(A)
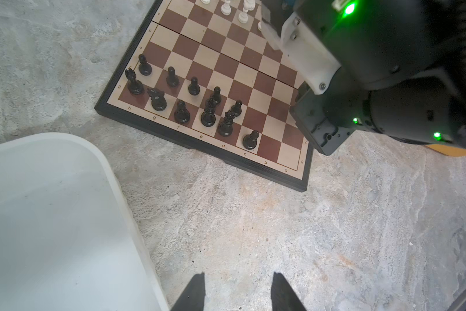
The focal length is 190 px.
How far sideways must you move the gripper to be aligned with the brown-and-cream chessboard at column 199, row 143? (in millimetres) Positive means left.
49

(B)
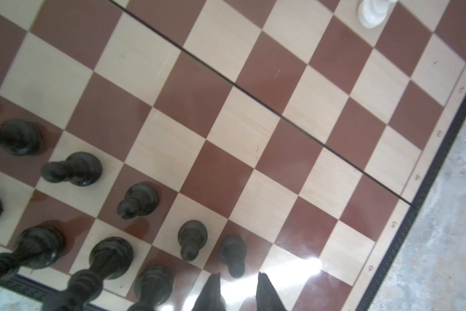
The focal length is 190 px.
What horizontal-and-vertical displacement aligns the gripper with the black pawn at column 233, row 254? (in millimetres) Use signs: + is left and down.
(2, -3)

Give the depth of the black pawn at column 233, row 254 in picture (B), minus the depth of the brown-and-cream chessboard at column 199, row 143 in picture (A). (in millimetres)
-148

